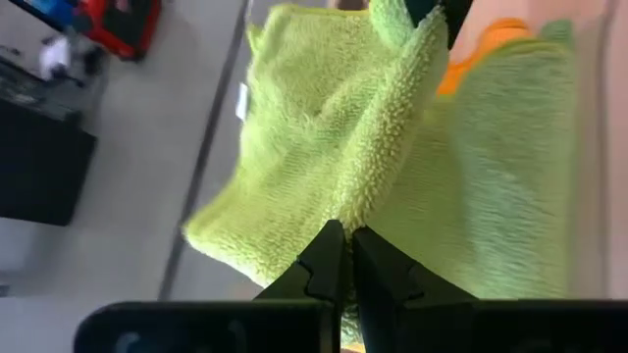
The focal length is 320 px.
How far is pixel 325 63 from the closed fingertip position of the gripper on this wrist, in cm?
12.7

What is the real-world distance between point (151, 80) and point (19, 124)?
713mm

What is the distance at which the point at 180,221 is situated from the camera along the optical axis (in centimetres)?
155.5

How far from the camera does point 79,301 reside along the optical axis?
171.2 centimetres

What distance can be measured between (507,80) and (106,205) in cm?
216.5

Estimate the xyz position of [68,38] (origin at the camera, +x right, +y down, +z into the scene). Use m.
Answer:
(-1.826, -1.035, 2.308)

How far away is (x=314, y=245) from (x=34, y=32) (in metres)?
3.505

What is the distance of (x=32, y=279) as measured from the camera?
195.8cm

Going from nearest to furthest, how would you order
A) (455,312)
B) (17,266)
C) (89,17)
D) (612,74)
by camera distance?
(455,312)
(612,74)
(89,17)
(17,266)

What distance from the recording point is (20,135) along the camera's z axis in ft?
5.549

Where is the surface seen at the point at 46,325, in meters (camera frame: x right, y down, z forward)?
(-1.526, 0.823, 1.777)

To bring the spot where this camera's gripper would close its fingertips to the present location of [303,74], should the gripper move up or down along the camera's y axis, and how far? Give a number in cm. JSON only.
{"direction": "up", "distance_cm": 8.6}

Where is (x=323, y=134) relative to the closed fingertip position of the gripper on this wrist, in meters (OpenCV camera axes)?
(-0.006, -0.045, 0.074)

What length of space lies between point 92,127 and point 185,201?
3.798 ft

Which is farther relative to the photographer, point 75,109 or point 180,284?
point 75,109

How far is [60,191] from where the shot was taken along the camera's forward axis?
1.855 m

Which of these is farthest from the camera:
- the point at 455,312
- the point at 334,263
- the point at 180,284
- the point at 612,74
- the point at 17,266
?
the point at 17,266

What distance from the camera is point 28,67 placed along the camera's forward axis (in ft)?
7.818

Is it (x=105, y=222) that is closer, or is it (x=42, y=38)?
(x=105, y=222)

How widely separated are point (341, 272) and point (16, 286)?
9.231ft

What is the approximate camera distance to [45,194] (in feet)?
5.877

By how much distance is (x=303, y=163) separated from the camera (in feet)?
0.609

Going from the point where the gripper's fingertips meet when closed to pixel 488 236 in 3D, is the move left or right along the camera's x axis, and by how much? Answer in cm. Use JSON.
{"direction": "right", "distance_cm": 7.3}

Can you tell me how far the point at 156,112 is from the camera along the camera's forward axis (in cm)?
188.9

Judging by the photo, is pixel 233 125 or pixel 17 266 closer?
pixel 233 125

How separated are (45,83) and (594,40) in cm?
322.1

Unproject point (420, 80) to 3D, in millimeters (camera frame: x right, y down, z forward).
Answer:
(40, -38, 123)
